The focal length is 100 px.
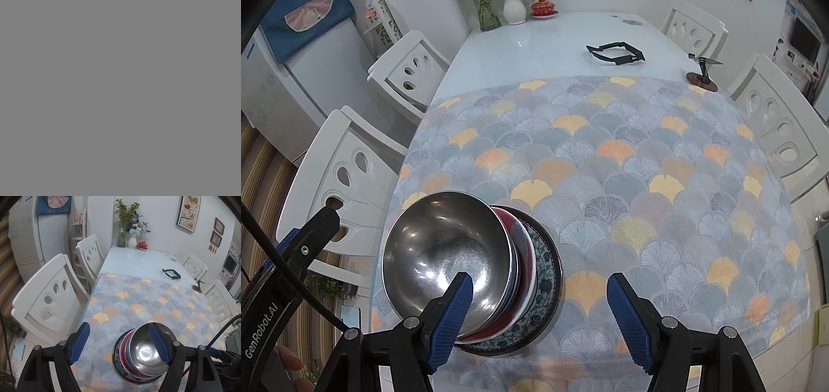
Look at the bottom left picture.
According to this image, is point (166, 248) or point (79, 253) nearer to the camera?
point (79, 253)

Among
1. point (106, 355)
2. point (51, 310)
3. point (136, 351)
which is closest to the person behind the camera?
point (136, 351)

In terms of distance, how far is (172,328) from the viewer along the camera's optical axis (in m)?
0.327

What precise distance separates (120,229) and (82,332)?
100.3cm

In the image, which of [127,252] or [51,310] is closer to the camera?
[51,310]

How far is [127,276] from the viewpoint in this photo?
1.730ft

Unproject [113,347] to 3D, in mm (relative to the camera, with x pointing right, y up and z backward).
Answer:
(-21, -160, -262)

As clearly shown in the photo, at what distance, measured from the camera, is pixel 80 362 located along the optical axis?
21.1 cm

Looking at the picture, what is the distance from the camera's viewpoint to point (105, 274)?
0.523 meters

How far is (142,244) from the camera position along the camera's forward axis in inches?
36.56

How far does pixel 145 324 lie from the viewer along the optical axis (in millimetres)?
191

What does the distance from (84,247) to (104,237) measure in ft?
1.262

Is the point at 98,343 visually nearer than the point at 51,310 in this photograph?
Yes

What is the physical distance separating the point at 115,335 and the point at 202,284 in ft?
2.899

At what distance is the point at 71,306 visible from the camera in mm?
433

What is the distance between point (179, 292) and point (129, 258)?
1.536 feet

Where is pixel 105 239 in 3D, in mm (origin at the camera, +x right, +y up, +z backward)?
(-143, 528, -837)

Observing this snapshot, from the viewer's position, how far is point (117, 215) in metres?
0.750

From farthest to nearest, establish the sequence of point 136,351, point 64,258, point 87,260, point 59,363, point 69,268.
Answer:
point 87,260
point 69,268
point 64,258
point 136,351
point 59,363

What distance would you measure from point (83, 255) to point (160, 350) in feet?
2.066

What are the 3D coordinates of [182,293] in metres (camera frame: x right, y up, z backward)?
(0.360, 0.006, -0.490)

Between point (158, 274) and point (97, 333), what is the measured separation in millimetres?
542

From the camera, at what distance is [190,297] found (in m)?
0.474
